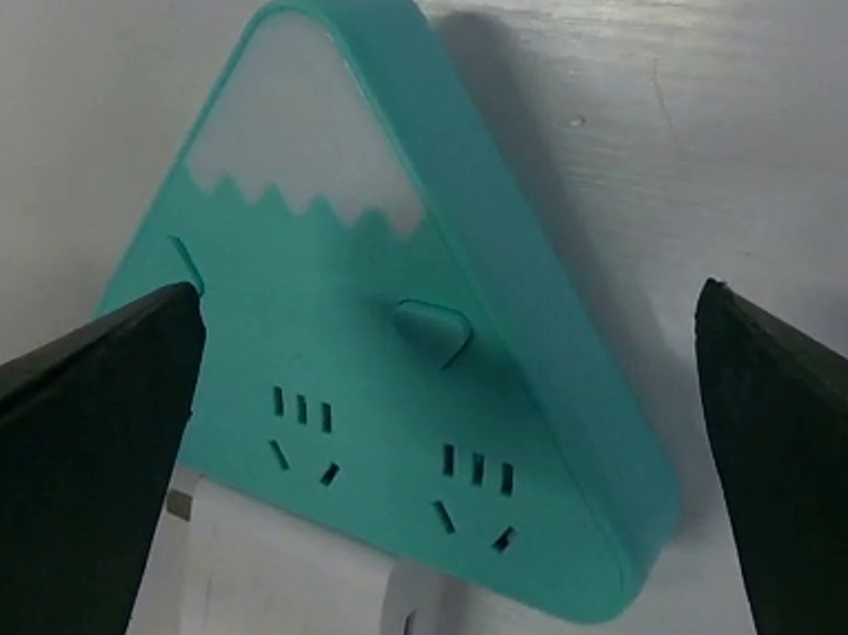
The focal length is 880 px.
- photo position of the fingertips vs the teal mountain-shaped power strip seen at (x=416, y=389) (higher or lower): Higher
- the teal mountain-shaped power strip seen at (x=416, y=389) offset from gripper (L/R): Left: 0.6 cm
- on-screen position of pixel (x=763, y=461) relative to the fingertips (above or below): Below
